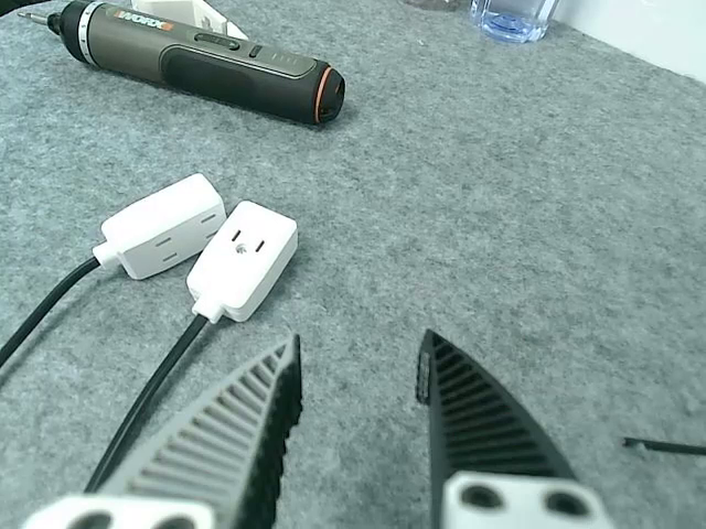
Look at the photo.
- Tell me how far into the scene the spot at pixel column 166, row 256 sits, measured from the camera.
[A] 22.2 cm
[B] 39.9 cm
[C] 71.7 cm
- A
- Need depth of the spot at pixel column 447, row 324 from the camera.
[A] 22.7 cm
[B] 11.6 cm
- A
- The spot at pixel column 638, row 392 is how far from the camera?
[A] 153.6 cm
[B] 79.8 cm
[C] 21.5 cm
[D] 41.5 cm
- C
- Depth of the spot at pixel column 376, row 267 from the viewer?
[A] 48.4 cm
[B] 24.2 cm
[C] 17.2 cm
[D] 34.3 cm
- B
- Is the spot at pixel column 292, row 181 less than 20 cm out from the lens?
[A] No
[B] Yes
- A
- Find the distance between the spot at pixel column 470, row 464 and the camera.
[A] 3.2 cm
[B] 8.5 cm
[C] 5.3 cm
- B
- At what distance from the camera does the spot at pixel column 409, row 403 appear?
[A] 5.7 cm
[B] 10.8 cm
[C] 20.3 cm
[D] 38.2 cm
- C
- The spot at pixel column 470, row 464 is how far from the spot at pixel column 447, row 324?
[A] 25.9 cm
[B] 14.4 cm
- B
